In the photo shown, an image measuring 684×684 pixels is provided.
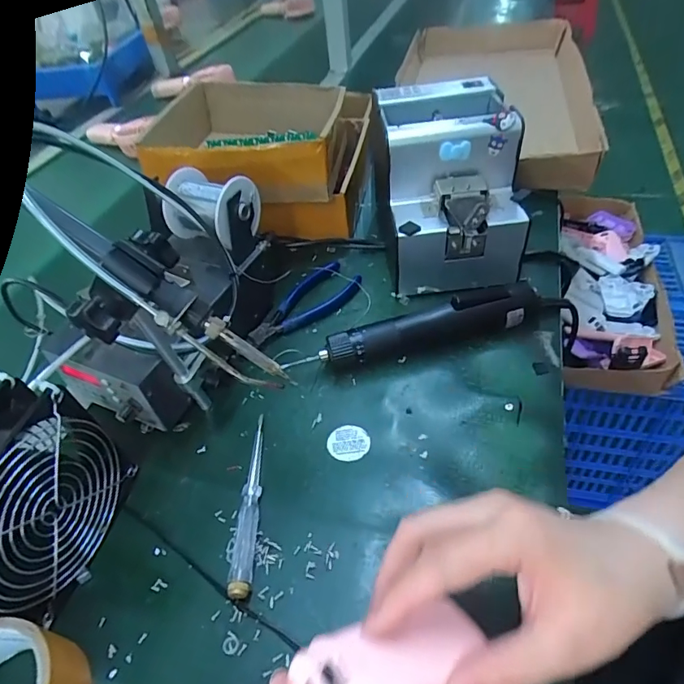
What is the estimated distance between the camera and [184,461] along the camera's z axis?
1.257ft

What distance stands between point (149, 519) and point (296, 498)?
111 millimetres

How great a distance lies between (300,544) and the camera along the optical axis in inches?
13.06

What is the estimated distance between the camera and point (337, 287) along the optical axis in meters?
0.502

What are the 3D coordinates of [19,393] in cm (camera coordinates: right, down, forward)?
(-20.9, 3.3, 30.6)

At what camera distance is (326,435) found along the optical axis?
15.30 inches

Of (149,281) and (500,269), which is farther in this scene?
(500,269)

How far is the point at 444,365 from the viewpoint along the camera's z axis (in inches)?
16.95

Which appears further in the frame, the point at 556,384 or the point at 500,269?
the point at 500,269

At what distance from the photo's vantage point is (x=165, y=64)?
1.031 m

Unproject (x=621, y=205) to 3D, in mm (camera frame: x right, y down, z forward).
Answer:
(608, -296, 1026)

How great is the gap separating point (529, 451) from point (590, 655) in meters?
0.166

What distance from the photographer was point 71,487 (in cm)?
31.3

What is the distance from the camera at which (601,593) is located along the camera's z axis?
0.721 ft

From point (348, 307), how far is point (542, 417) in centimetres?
21.2

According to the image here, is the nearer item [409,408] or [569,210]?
[409,408]

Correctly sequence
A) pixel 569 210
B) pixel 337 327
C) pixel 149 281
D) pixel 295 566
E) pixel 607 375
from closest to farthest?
pixel 149 281 < pixel 295 566 < pixel 337 327 < pixel 607 375 < pixel 569 210

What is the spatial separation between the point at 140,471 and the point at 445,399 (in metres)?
0.257

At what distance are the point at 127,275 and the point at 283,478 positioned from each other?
0.190 metres

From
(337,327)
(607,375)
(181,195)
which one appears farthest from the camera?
(607,375)

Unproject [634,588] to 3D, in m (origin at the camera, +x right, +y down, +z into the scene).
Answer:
(0.140, 0.118, 0.225)

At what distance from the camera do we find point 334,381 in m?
0.431

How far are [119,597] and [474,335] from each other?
346 millimetres
